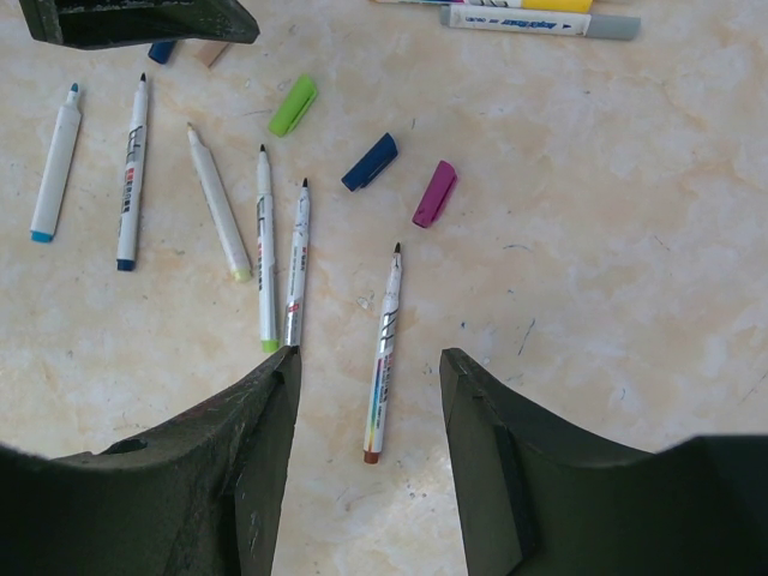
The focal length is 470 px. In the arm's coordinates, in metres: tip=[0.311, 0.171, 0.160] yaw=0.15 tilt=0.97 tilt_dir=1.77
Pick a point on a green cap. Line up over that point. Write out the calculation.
Green cap: pixel (303, 95)
Spot straight below the gripper: (390, 347)
Gap right in the image: about -0.057 m
Gap up in the image: about 0.161 m
Image right, in the arm's axes = (cos(yaw), sin(yaw)) = (cos(0.15), sin(0.15)) = (0.989, 0.149)
Image up, in the arm's axes = (-sin(yaw), cos(yaw)) = (-0.149, 0.989)
Move = gap right * image right + gap up * image up = -0.057 * (0.989, 0.149) + 0.161 * (-0.149, 0.989) = (-0.080, 0.151) m
New position = tip + move = (0.311, 0.171) + (-0.080, 0.151) = (0.231, 0.322) m
Length of the move = sqrt((-0.080)^2 + 0.151^2) = 0.171 m
Lined up before the move (within 0.02 m)? 0.171 >= 0.02, so no
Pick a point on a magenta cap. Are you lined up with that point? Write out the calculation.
Magenta cap: pixel (433, 203)
Spot straight below the gripper: (390, 347)
Gap right in the image: about 0.027 m
Gap up in the image: about 0.089 m
Image right, in the arm's axes = (cos(yaw), sin(yaw)) = (cos(0.15), sin(0.15)) = (0.989, 0.149)
Image up, in the arm's axes = (-sin(yaw), cos(yaw)) = (-0.149, 0.989)
Move = gap right * image right + gap up * image up = 0.027 * (0.989, 0.149) + 0.089 * (-0.149, 0.989) = (0.013, 0.092) m
New position = tip + move = (0.311, 0.171) + (0.013, 0.092) = (0.324, 0.263) m
Length of the move = sqrt(0.013^2 + 0.092^2) = 0.093 m
Lined up (within 0.02 m)? 0.093 >= 0.02, so no
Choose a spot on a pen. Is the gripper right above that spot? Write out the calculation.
Pen: pixel (137, 137)
Spot straight below the gripper: (390, 347)
Gap right in the image: about -0.169 m
Gap up in the image: about 0.138 m
Image right, in the arm's axes = (cos(yaw), sin(yaw)) = (cos(0.15), sin(0.15)) = (0.989, 0.149)
Image up, in the arm's axes = (-sin(yaw), cos(yaw)) = (-0.149, 0.989)
Move = gap right * image right + gap up * image up = -0.169 * (0.989, 0.149) + 0.138 * (-0.149, 0.989) = (-0.188, 0.111) m
New position = tip + move = (0.311, 0.171) + (-0.188, 0.111) = (0.123, 0.282) m
Length of the move = sqrt((-0.188)^2 + 0.111^2) = 0.218 m
Lined up (within 0.02 m)? 0.218 >= 0.02, so no
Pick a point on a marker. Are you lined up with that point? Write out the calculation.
Marker: pixel (67, 120)
Spot straight below the gripper: (390, 347)
Gap right in the image: about -0.221 m
Gap up in the image: about 0.152 m
Image right, in the arm's axes = (cos(yaw), sin(yaw)) = (cos(0.15), sin(0.15)) = (0.989, 0.149)
Image up, in the arm's axes = (-sin(yaw), cos(yaw)) = (-0.149, 0.989)
Move = gap right * image right + gap up * image up = -0.221 * (0.989, 0.149) + 0.152 * (-0.149, 0.989) = (-0.241, 0.117) m
New position = tip + move = (0.311, 0.171) + (-0.241, 0.117) = (0.070, 0.288) m
Length of the move = sqrt((-0.241)^2 + 0.117^2) = 0.268 m
Lined up (within 0.02 m)? 0.268 >= 0.02, so no
